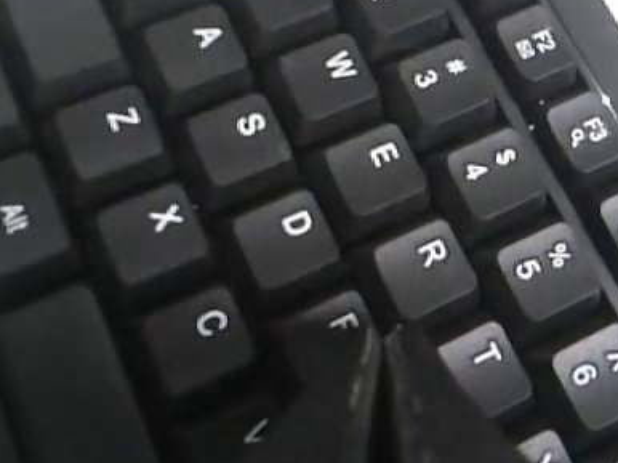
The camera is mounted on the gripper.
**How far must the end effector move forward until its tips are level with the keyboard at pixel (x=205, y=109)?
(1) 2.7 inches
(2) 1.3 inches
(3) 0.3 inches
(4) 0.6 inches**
2

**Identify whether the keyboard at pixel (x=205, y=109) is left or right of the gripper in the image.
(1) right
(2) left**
2

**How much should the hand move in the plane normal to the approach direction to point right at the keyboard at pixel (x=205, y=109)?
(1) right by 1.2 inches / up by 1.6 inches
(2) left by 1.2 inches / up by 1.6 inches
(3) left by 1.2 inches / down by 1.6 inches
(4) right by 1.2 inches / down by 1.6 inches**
2

